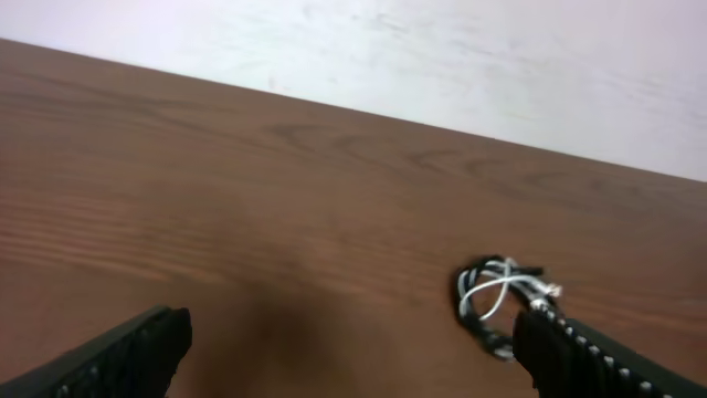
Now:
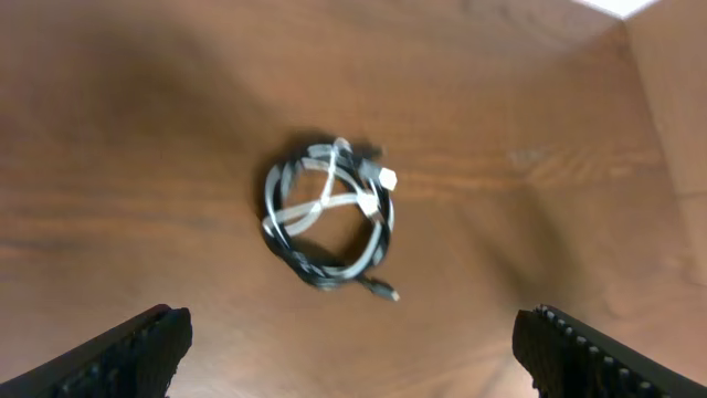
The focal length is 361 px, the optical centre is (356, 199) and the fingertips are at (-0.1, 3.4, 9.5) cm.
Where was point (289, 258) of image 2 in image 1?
[479, 330]
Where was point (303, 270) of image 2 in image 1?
[490, 341]
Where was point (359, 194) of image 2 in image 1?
[531, 297]
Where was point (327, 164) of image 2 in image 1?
[502, 275]
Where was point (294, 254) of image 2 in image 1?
[482, 327]
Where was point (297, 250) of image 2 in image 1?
[484, 326]
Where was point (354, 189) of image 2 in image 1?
[525, 295]
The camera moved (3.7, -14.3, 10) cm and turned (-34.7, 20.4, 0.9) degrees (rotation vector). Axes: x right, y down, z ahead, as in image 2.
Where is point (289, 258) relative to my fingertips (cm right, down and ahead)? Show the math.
In image 1: (479, 330)
Lens distortion: small
Corrected for the turn = (479, 330) rotated by (34.7, -20.4, -0.9) degrees = (341, 100)
Disparity in y = 100 - 258 = -158 px
Pixels from centre = 100 - 199 = -99 px
Depth = (focal length × move down - pixels from centre × move ahead) / disparity = (361 × (-14.3) - (-99) × 10) / (-158) = (-5162.3 - (-990)) / (-158) = -4172.3 / (-158) = 26.4 cm
Right of the camera = (x - centre x) × depth / focal length = (289 - 356) × 26.4 / 361 = -4.9 cm
Down from the camera = (y - centre y) × depth / focal length = (258 - 199) × 26.4 / 361 = 4.3 cm
From the fingertips = (right, down, depth) - fingertips = (-4.9, 4.3, 26.4) - (-0.1, 3.4, 9.5) = (-4.8, 0.9, 16.9) cm
If I closed now, would that point be between the fingertips? no
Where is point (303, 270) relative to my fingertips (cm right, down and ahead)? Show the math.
In image 1: (490, 341)
Lens distortion: small
Corrected for the turn = (490, 341) rotated by (34.7, -20.4, -0.9) degrees = (350, 109)
Disparity in y = 109 - 270 = -161 px
Pixels from centre = 109 - 199 = -90 px
Depth = (focal length × move down - pixels from centre × move ahead) / disparity = (361 × (-14.3) - (-90) × 10) / (-161) = (-5162.3 - (-900)) / (-161) = -4262.3 / (-161) = 26.5 cm
Right of the camera = (x - centre x) × depth / focal length = (303 - 356) × 26.5 / 361 = -3.9 cm
Down from the camera = (y - centre y) × depth / focal length = (270 - 199) × 26.5 / 361 = 5.2 cm
From the fingertips = (right, down, depth) - fingertips = (-3.9, 5.2, 26.5) - (-0.1, 3.4, 9.5) = (-3.8, 1.8, 17.0) cm
If I closed now, would that point be between the fingertips? no
